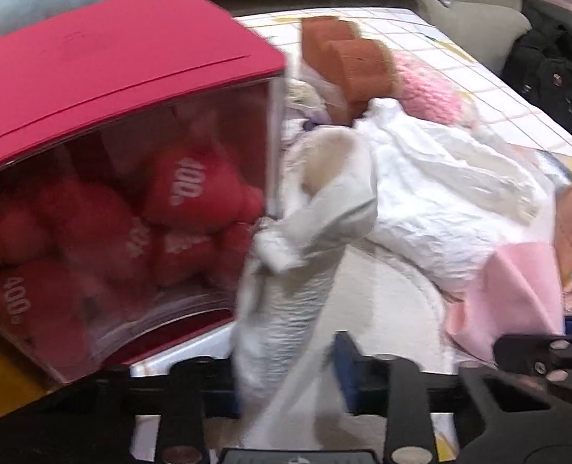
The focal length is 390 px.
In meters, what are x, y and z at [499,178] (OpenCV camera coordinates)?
(0.110, -0.029, 0.180)

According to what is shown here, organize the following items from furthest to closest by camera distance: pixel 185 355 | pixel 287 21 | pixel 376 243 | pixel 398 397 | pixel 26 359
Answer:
pixel 287 21, pixel 376 243, pixel 185 355, pixel 26 359, pixel 398 397

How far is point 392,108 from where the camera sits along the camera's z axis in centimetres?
20.3

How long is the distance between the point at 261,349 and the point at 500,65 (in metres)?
0.94

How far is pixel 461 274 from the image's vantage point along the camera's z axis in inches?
6.98

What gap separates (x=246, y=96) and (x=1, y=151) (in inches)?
2.73

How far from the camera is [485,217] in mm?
181

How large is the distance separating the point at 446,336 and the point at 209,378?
5.10 inches

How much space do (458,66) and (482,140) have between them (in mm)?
245

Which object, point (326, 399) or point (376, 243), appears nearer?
point (326, 399)

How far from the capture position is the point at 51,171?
3.67 inches

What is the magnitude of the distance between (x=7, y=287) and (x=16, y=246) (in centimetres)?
1.8

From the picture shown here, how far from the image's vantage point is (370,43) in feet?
0.72

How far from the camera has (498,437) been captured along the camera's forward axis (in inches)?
2.25

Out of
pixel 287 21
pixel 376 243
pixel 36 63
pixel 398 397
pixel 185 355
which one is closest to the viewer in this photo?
pixel 398 397

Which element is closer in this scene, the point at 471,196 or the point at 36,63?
the point at 36,63

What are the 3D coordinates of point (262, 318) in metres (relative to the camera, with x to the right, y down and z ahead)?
(-0.006, 0.023, 0.103)

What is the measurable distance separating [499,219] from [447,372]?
8.2cm

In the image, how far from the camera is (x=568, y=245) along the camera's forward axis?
0.19 m

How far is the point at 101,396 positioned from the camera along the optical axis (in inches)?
3.14

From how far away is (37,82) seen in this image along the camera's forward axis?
98mm

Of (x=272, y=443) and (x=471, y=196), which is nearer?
(x=272, y=443)

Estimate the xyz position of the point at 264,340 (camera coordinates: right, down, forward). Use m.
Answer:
(-0.006, 0.029, 0.102)
